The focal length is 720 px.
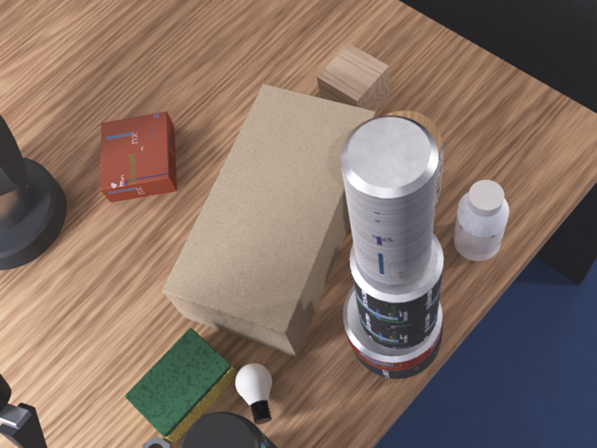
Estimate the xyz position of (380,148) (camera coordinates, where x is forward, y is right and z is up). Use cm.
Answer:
(39.2, 4.4, 4.1)

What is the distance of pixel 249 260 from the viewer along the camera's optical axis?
2.134 ft

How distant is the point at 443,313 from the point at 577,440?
0.76 m

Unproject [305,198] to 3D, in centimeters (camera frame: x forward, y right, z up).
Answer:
(67.1, 0.7, 2.3)

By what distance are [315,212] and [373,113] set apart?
0.12 metres

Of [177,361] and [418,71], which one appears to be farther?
[418,71]

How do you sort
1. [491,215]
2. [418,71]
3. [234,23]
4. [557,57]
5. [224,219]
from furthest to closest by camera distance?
[557,57]
[234,23]
[418,71]
[224,219]
[491,215]

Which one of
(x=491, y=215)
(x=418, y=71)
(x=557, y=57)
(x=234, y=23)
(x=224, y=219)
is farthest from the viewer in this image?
(x=557, y=57)

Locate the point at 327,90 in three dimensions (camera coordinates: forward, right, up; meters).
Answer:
(0.766, 0.031, 0.142)

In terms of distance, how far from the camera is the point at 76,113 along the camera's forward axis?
33.42 inches

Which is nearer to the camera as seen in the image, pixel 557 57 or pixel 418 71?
pixel 418 71

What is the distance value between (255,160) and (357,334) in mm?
200

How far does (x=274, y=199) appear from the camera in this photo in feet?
2.21

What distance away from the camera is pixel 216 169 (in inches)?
31.03

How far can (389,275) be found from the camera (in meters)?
0.48

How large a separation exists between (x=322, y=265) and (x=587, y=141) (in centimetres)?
31.0

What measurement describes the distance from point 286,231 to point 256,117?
13.2 centimetres

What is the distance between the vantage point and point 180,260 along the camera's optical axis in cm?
66.0

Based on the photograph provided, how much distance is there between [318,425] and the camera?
0.65m

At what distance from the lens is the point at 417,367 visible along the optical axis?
2.087 feet

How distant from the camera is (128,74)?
864 millimetres

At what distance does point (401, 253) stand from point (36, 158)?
0.54 meters
